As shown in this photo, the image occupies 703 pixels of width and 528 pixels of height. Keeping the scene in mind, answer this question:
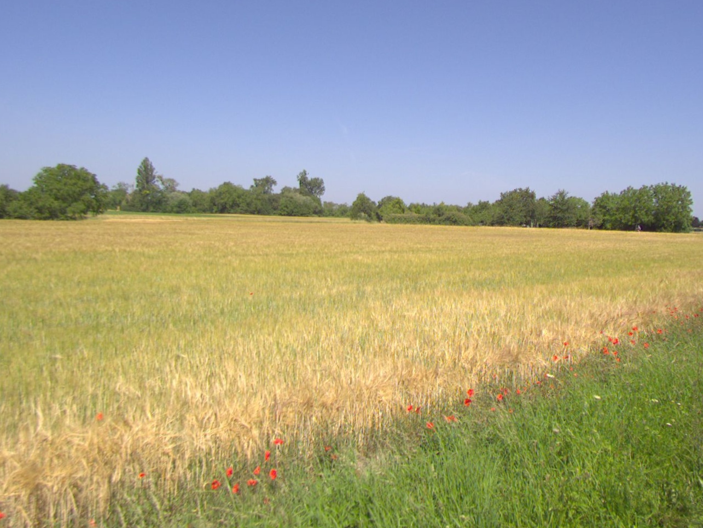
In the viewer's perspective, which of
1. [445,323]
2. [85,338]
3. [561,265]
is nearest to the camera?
[85,338]

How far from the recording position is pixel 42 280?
13.0m

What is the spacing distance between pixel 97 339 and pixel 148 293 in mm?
4061

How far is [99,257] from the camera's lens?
1945 centimetres

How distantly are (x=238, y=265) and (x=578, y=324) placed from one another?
38.4 ft

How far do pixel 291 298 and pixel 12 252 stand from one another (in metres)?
12.7

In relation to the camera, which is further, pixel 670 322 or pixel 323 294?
pixel 323 294

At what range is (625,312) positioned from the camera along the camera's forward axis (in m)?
8.48

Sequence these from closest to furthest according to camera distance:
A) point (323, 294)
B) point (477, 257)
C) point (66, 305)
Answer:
point (66, 305), point (323, 294), point (477, 257)

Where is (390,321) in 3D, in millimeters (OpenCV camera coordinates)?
(680, 941, 9371)

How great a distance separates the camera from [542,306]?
407 inches

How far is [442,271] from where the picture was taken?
16892 mm

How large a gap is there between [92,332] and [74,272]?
7.32 metres

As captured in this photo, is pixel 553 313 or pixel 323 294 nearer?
pixel 553 313

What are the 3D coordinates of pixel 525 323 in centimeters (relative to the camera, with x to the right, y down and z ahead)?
(273, 89, 839)

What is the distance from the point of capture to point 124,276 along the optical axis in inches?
538

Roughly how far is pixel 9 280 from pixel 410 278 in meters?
9.75

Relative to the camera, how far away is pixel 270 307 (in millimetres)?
10743

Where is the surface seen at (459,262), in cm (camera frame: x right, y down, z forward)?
(427, -6, 2108)

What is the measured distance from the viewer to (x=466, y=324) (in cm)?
886

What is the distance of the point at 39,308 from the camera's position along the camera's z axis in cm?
930

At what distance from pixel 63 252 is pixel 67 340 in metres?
14.9
